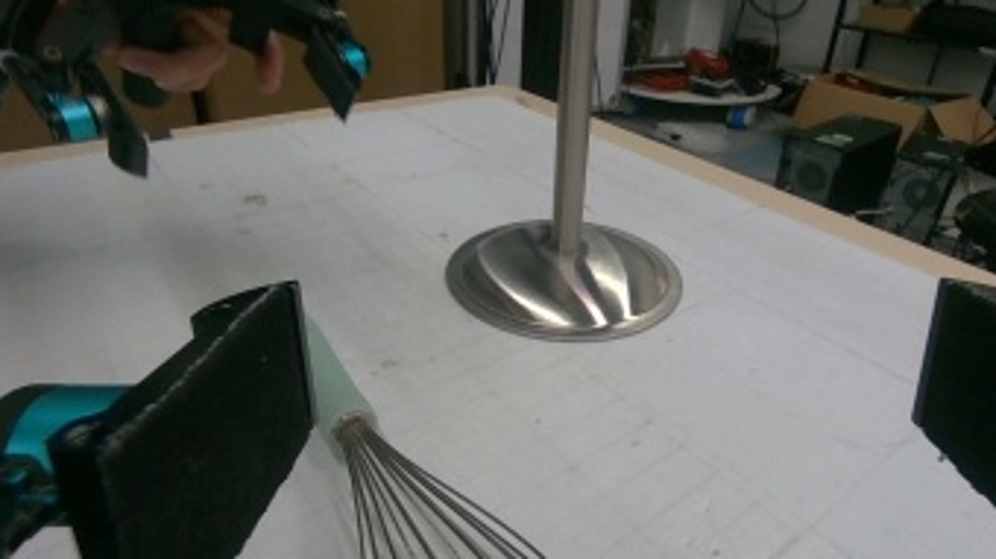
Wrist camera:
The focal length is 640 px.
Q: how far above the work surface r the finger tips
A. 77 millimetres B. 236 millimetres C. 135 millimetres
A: C.
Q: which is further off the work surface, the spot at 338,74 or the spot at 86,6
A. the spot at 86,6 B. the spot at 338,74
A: A.
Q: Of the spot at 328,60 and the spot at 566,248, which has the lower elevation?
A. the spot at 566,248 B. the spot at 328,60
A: A.
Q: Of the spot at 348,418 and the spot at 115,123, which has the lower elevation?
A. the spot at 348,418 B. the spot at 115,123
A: A.
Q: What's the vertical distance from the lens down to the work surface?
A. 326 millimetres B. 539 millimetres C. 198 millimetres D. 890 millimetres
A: C.
